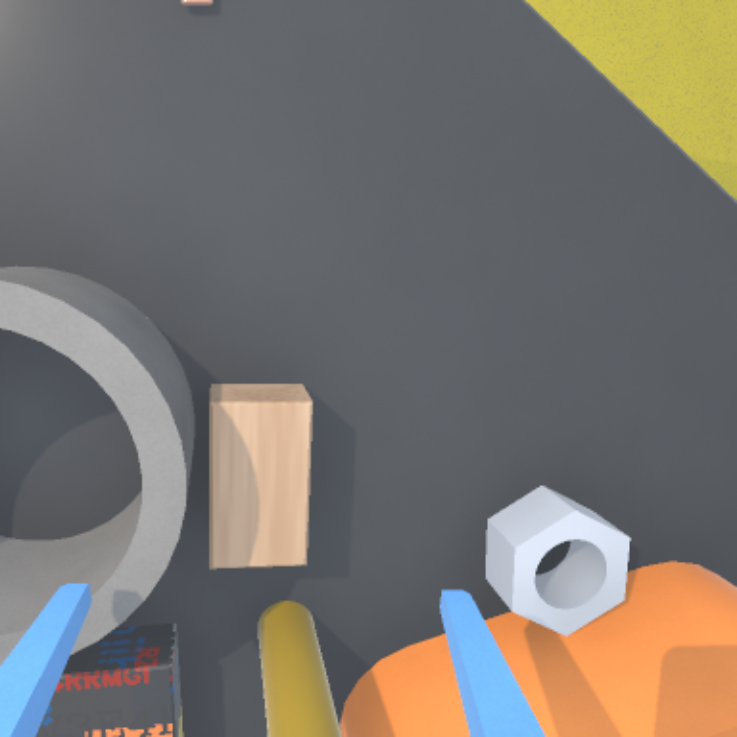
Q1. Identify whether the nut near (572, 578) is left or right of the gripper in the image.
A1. right

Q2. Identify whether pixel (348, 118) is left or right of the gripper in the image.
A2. right

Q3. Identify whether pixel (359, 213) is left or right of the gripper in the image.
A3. right

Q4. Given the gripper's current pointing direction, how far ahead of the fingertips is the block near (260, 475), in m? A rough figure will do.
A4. 0.04 m

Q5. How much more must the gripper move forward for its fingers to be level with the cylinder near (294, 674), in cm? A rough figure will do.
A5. 2 cm

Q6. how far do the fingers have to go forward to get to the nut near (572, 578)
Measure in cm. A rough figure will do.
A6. 6 cm

